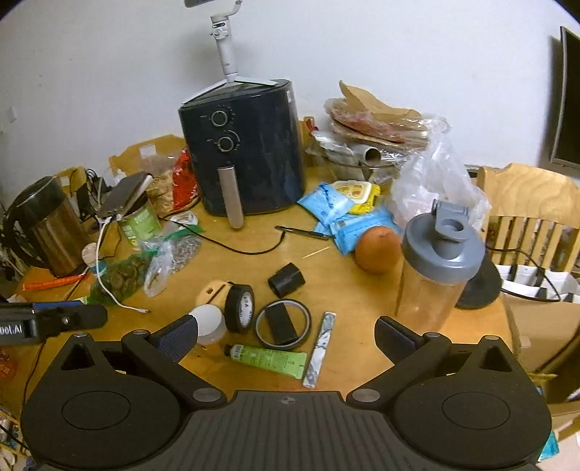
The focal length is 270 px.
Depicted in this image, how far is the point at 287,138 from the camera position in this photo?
517 mm

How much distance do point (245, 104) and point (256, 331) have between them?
0.41 m

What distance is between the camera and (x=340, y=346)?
36.4 centimetres

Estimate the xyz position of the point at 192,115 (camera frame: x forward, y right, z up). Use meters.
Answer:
(0.457, -0.203, 0.291)

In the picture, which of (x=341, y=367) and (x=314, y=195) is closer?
(x=341, y=367)

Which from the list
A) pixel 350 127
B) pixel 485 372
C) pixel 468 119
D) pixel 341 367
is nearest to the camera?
pixel 485 372

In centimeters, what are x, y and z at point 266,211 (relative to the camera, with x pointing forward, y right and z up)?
(60.7, -6.3, 11.3)

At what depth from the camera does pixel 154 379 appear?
6.6 cm

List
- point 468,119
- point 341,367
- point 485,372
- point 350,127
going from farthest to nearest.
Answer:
point 468,119
point 350,127
point 341,367
point 485,372

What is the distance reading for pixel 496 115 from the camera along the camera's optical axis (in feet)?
2.05

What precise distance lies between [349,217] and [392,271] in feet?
0.47

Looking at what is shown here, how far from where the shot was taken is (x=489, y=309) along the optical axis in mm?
374

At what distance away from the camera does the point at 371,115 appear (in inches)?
17.39

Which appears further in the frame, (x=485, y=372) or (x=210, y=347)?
(x=210, y=347)

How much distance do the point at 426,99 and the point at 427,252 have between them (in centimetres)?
69.9

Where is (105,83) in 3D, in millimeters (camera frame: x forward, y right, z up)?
(641, -690, 652)

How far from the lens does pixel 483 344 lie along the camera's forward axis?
76 millimetres

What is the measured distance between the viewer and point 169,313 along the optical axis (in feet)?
1.40

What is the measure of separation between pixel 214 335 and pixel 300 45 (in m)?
0.75

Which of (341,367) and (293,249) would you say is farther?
(293,249)

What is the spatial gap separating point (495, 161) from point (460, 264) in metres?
0.85

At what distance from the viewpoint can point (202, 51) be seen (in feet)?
2.01

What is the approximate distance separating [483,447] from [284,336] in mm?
348
